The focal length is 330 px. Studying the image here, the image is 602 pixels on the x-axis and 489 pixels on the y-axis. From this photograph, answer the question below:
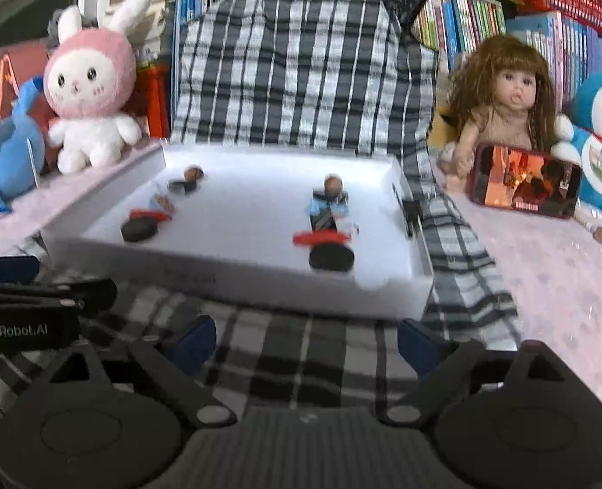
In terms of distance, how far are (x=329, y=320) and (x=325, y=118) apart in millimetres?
338

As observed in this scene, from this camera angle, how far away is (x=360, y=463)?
1.70 inches

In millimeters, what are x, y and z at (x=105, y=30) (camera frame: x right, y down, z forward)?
(-302, -325, 351)

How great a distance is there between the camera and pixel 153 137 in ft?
1.733

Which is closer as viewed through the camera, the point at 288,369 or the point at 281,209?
the point at 288,369

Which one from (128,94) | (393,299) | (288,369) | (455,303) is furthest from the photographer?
(128,94)

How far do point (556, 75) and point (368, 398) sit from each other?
0.600 meters

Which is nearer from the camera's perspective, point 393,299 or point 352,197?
point 393,299

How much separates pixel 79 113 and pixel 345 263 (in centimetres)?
46.8

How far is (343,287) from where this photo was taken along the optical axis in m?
0.185

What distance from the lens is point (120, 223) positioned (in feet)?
0.935

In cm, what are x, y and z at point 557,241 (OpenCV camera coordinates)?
(28.8, -0.2, 28.3)

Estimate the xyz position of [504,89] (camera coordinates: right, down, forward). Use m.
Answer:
(0.265, -0.203, 0.331)

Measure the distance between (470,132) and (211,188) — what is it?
348 millimetres

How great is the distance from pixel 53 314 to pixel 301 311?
142 mm

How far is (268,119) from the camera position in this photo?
450 millimetres

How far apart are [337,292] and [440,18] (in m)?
0.524

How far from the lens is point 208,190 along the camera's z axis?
341 millimetres

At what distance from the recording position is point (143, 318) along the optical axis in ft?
0.614

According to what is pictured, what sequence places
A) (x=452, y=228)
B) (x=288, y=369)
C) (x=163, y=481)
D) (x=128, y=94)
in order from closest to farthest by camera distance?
(x=163, y=481), (x=288, y=369), (x=452, y=228), (x=128, y=94)

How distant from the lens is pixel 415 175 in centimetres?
40.5

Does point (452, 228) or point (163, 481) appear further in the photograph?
point (452, 228)

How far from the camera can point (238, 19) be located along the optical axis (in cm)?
41.3
